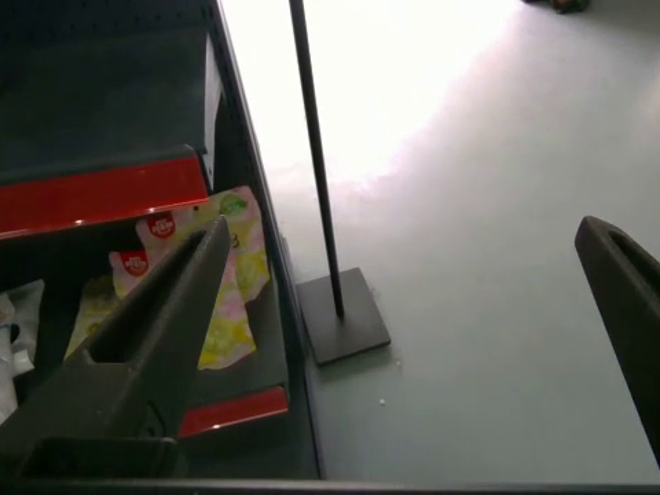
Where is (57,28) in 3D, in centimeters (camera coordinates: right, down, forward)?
(-31.9, -25.8, 55.8)

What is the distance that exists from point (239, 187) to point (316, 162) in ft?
0.922

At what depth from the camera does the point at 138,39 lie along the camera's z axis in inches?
22.04

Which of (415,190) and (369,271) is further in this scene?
(415,190)

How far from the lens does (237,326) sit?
0.656 m

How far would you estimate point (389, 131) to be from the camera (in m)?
1.997

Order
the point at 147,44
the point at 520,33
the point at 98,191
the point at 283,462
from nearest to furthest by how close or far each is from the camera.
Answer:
the point at 98,191
the point at 147,44
the point at 283,462
the point at 520,33

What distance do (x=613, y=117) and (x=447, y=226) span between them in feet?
3.586

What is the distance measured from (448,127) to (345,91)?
555 mm

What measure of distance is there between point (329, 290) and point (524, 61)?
180.2cm

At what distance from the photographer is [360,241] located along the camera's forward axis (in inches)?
62.63

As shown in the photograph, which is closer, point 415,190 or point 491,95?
point 415,190

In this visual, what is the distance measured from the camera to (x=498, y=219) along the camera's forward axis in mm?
1629

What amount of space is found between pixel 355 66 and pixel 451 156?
845 millimetres

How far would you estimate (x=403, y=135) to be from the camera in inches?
77.84

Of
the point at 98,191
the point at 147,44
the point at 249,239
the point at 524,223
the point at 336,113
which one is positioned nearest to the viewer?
the point at 98,191

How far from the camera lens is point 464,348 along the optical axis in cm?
129.3

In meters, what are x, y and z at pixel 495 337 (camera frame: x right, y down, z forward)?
(0.495, 0.268, 1.310)

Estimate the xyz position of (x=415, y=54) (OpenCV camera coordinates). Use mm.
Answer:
(473, -1052, 2425)

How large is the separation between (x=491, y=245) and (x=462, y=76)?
112.5 cm

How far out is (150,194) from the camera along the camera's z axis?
372 millimetres

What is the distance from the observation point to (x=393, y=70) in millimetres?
2322

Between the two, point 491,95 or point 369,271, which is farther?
point 491,95
